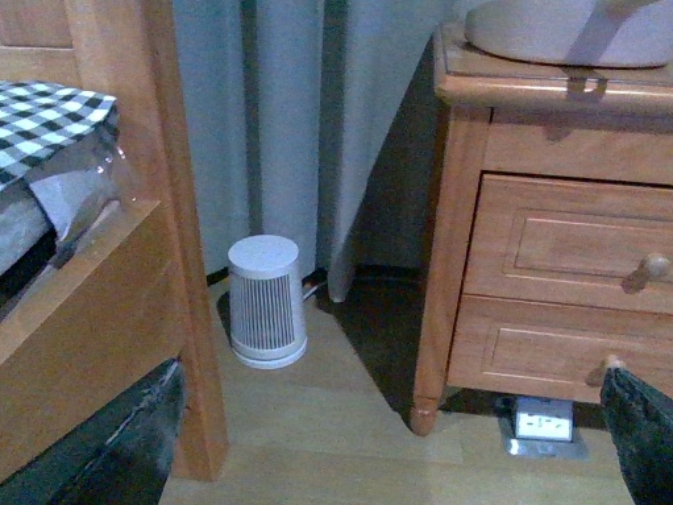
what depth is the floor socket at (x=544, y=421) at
Roughly 72.1 cm

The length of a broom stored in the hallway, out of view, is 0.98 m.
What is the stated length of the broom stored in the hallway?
The stated length of the broom is 0.98 m.

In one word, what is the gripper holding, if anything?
Nothing

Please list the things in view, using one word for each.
Curtain, cabinet, appliance, cloth, floor, socket, gripper

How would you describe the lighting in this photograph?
Dim, with a cool tint

